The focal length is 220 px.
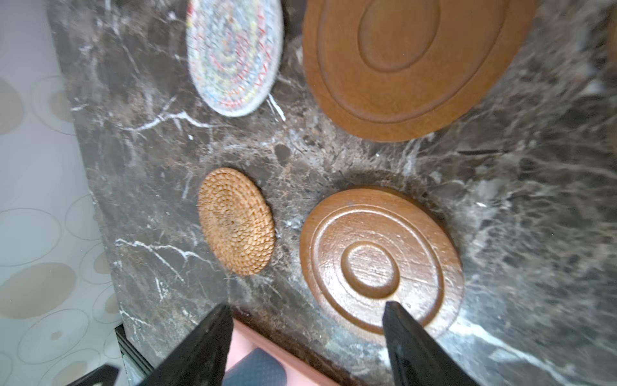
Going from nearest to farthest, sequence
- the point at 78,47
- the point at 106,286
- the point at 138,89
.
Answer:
the point at 138,89
the point at 78,47
the point at 106,286

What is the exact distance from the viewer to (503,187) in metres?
0.111

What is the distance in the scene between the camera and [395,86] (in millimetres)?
119

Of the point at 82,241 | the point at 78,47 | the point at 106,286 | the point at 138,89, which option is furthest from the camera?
the point at 106,286

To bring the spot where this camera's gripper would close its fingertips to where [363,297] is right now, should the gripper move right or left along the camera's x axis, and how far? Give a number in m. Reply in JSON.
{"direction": "right", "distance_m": 0.042}

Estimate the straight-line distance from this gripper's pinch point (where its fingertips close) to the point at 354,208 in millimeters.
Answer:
72

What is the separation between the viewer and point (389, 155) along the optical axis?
0.446 ft

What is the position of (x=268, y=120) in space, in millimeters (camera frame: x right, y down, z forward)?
(-33, -55, 177)

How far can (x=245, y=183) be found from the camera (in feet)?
0.647

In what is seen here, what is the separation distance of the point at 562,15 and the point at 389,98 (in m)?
0.071

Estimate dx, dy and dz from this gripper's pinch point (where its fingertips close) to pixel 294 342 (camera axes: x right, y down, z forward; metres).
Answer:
(-0.013, 0.092, 0.125)

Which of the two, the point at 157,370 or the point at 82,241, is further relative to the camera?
the point at 82,241

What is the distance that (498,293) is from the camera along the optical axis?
0.122m

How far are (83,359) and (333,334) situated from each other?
0.708 metres

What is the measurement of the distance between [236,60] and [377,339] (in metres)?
0.226

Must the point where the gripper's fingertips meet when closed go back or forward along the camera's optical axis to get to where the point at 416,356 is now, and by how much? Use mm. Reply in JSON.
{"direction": "back", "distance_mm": 27}

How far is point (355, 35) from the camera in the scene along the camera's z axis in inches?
4.86

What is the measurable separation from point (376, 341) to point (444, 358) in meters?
0.112

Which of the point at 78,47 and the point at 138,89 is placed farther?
the point at 78,47

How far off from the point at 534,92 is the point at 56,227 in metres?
0.723

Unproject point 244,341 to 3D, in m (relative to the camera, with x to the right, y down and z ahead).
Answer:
(-0.077, 0.168, 0.259)

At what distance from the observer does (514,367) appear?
0.126 metres

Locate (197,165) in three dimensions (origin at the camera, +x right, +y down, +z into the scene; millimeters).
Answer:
(-121, -27, 236)

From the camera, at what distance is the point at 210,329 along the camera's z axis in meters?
0.076

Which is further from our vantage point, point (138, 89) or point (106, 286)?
point (106, 286)

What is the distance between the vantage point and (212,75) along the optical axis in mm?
188

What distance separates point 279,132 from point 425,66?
10.5cm
